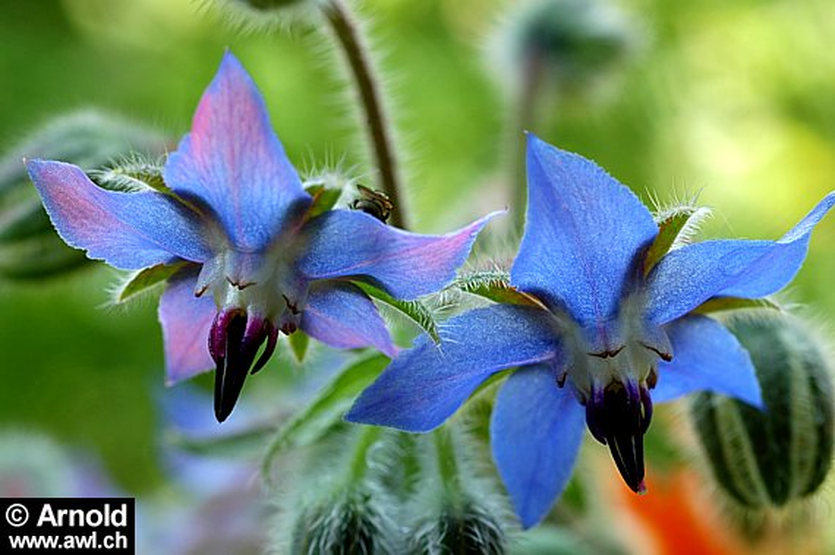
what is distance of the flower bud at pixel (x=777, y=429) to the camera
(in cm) Depth: 11.0 centimetres.
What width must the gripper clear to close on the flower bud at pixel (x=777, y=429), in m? Just about 0.008 metres.
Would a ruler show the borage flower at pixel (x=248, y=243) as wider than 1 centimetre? Yes.
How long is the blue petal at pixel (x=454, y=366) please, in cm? 1.1 centimetres or so.
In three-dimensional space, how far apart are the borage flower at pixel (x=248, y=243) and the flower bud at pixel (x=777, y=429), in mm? I'd say 34 millimetres.
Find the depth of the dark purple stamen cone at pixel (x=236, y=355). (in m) 0.094 metres from the camera.
